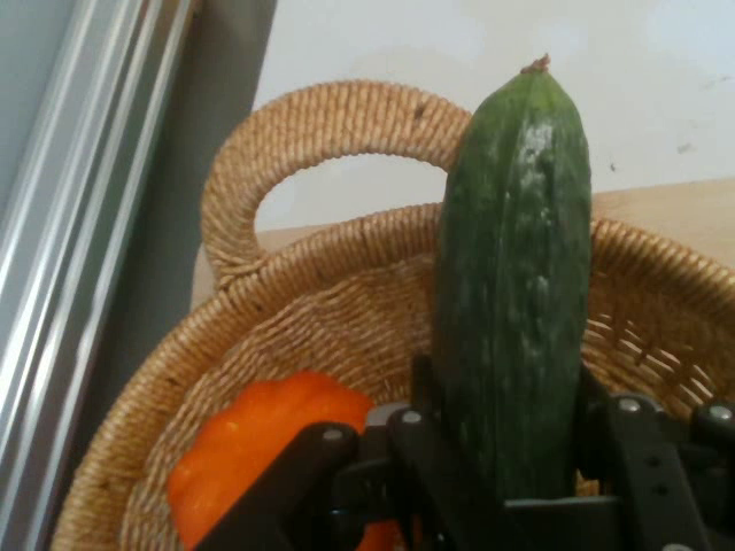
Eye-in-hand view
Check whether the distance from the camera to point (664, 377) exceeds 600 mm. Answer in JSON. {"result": false}
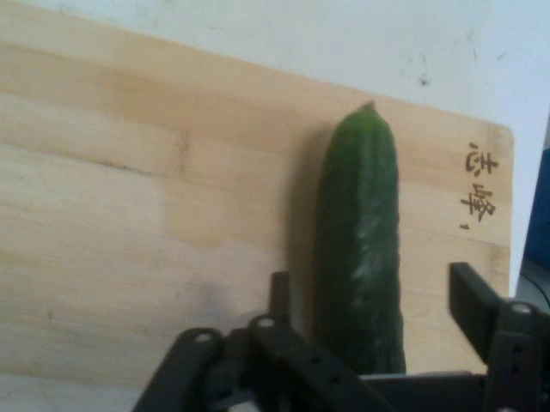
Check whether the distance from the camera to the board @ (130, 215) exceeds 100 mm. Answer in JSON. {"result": true}
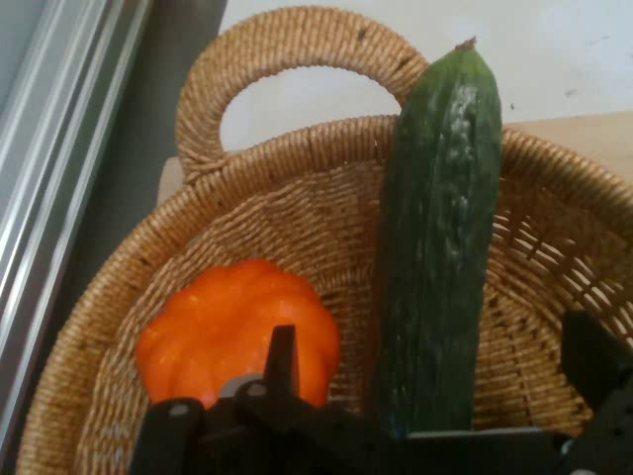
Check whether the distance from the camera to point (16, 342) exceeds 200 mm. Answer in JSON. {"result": true}
